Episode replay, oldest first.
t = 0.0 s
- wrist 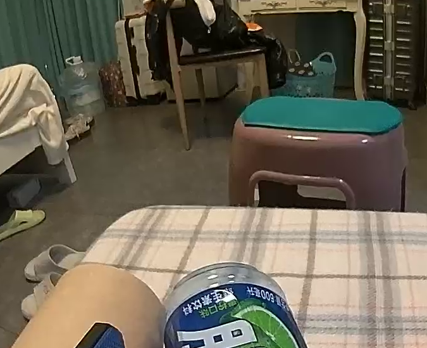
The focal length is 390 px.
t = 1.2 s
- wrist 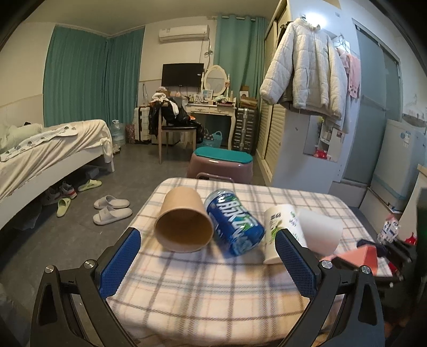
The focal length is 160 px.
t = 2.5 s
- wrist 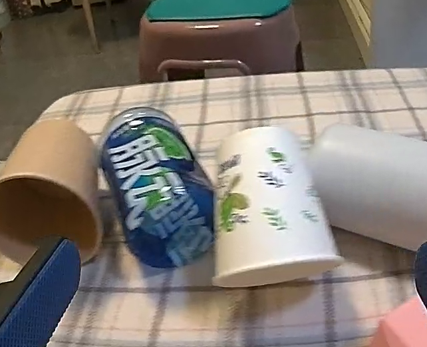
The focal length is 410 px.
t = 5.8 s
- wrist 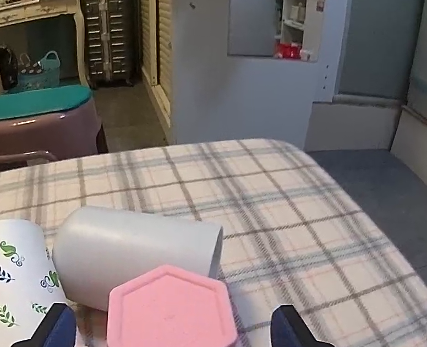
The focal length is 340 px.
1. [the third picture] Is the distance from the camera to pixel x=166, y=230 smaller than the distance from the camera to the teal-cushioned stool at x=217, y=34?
yes
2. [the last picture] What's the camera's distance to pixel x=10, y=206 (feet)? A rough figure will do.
About 1 ft.
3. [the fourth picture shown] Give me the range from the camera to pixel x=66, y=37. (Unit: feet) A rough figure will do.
That's 7 ft.
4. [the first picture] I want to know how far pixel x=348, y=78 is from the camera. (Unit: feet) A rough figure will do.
The camera is 7 ft from pixel x=348, y=78.
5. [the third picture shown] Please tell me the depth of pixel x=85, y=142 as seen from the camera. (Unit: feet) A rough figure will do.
1 ft, roughly.
